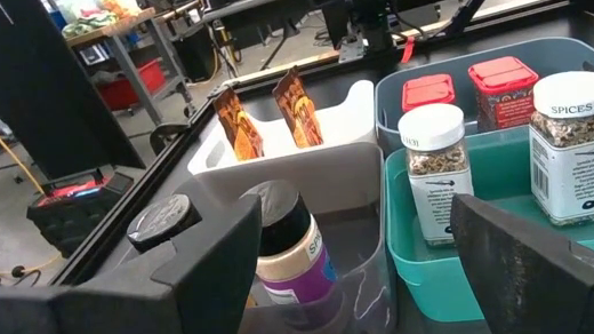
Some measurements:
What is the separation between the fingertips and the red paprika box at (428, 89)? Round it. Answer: 27 cm.
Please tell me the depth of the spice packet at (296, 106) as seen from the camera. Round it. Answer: 39 cm.
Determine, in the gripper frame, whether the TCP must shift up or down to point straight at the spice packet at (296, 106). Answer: Down.
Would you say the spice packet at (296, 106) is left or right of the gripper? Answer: Left.
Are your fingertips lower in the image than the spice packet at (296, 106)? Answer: Yes.
